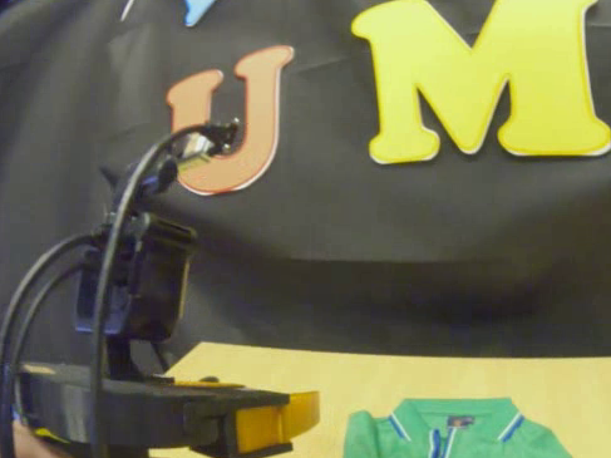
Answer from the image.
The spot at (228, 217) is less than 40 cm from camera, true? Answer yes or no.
no
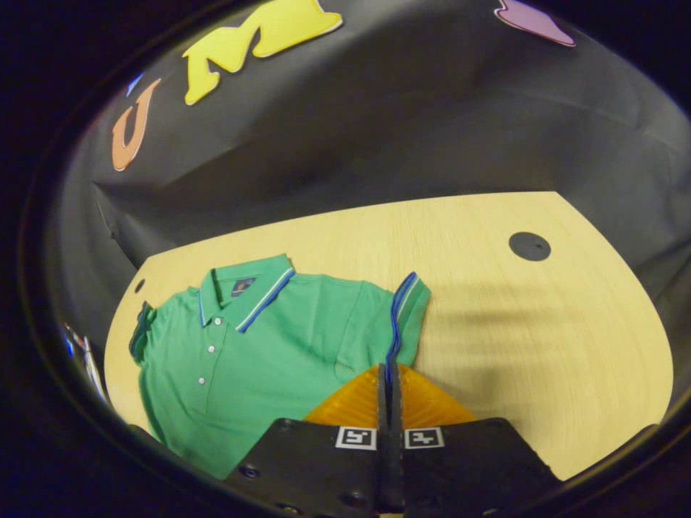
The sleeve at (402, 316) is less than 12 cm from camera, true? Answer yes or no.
no
